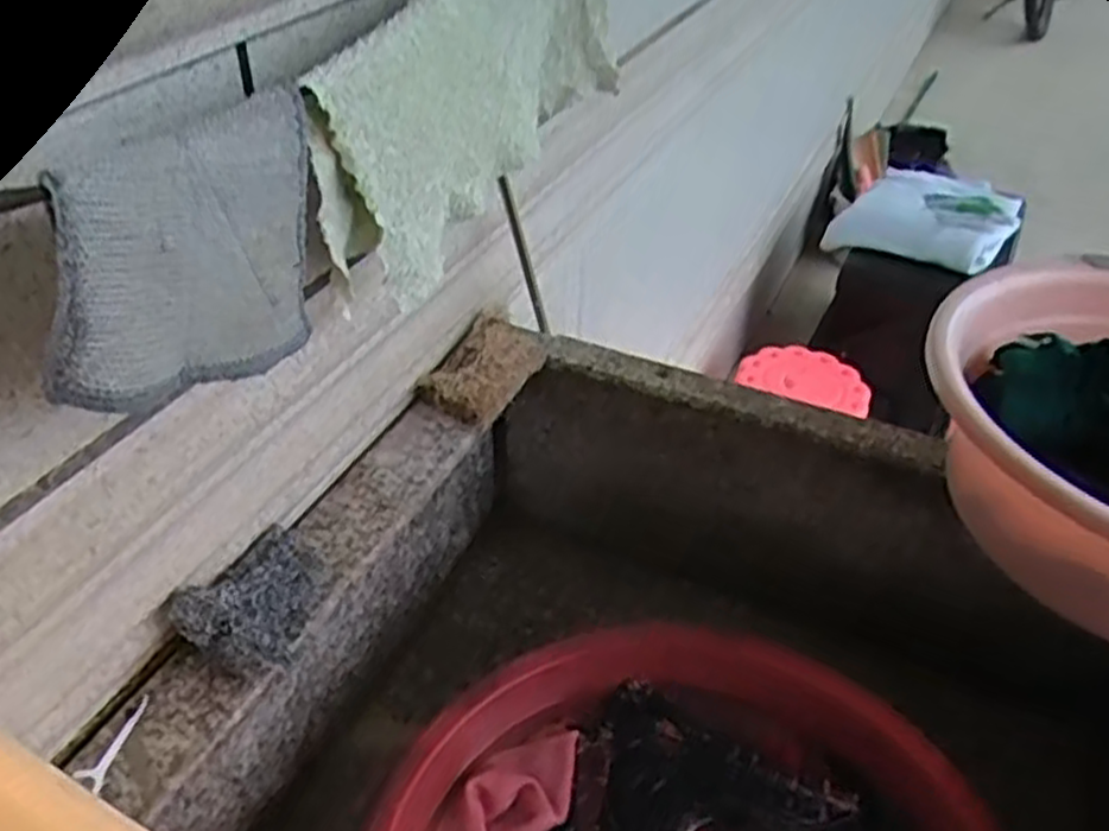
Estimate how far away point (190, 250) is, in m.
0.38
